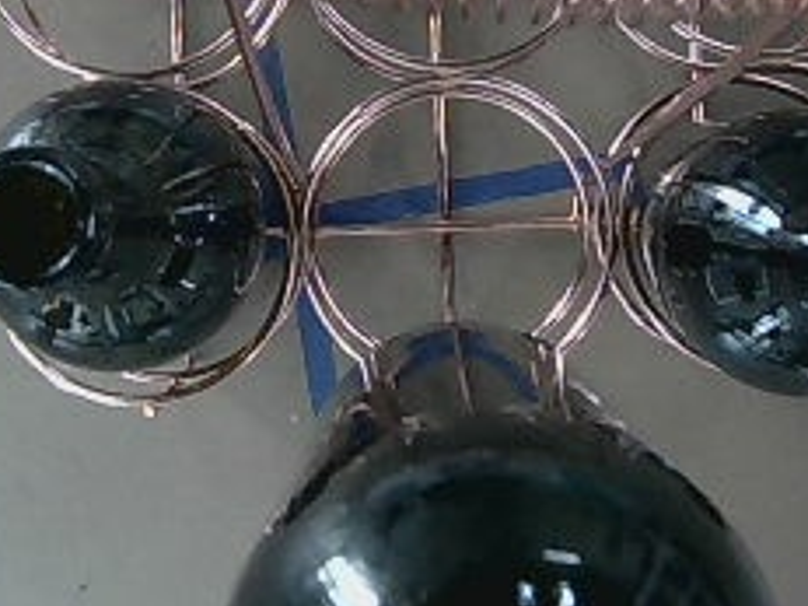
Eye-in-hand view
Q1. Teleop here, how wide is the bottle at (x=99, y=222) so I can set the jaws?
A1. approximately 0.071 m

Q2. How far does the camera sit from the bottle at (x=99, y=222)?
A2. approximately 0.298 m

